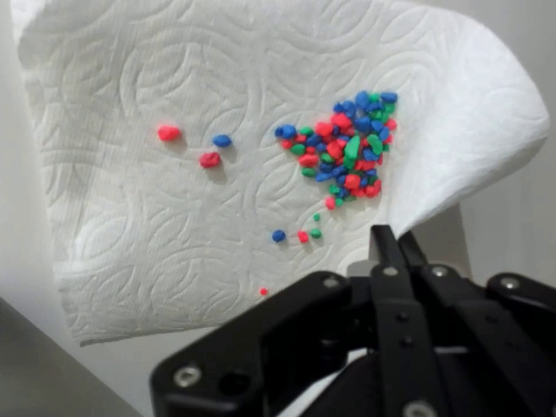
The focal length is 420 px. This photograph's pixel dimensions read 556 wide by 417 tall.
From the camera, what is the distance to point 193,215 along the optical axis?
0.202 meters

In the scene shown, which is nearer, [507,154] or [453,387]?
[453,387]

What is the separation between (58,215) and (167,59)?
0.266 feet

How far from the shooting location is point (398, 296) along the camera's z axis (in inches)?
4.29

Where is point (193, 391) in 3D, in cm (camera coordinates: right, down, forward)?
(-1.6, 3.5, 8.3)

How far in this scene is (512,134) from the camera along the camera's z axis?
0.152 meters

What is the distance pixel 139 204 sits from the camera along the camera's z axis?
195 mm

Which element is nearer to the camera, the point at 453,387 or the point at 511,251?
the point at 453,387

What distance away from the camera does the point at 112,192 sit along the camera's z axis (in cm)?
19.2

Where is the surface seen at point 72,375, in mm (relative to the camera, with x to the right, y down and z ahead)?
(-115, 94, 249)

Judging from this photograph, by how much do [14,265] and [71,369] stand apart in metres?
0.074

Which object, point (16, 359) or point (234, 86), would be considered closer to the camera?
point (234, 86)

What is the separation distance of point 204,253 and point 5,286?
0.314 ft

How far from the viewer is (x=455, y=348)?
9.6cm

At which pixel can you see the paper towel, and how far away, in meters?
(146, 196), 0.195 meters

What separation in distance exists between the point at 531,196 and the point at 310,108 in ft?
0.579

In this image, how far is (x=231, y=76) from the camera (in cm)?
18.5

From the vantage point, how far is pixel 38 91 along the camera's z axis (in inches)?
6.75
